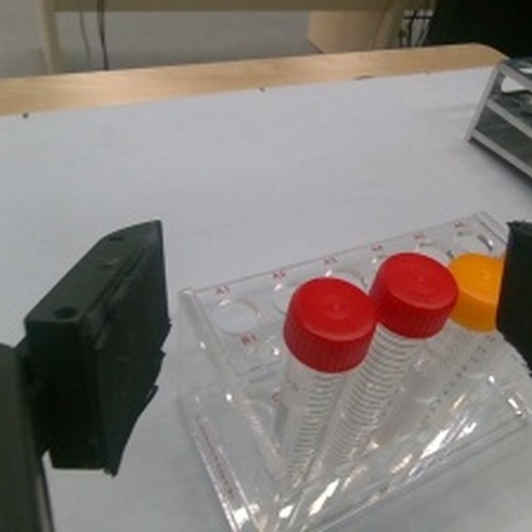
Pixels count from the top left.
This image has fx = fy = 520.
- Let's figure out how wide the red cap near <329, 320> is.
- Approximately 0.020 m.
- Depth of the red cap near <329, 320> from the viewer?
- It's roughly 0.116 m from the lens.
